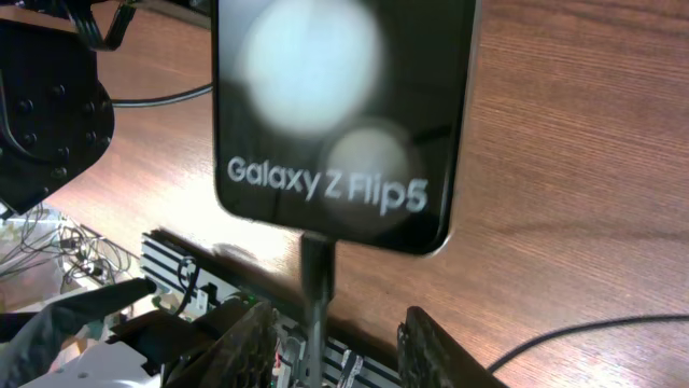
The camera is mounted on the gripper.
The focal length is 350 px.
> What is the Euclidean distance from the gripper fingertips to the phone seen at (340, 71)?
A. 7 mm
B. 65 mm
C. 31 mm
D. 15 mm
B
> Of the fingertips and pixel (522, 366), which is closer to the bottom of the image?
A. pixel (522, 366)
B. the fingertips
A
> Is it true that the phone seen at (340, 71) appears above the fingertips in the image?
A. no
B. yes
B
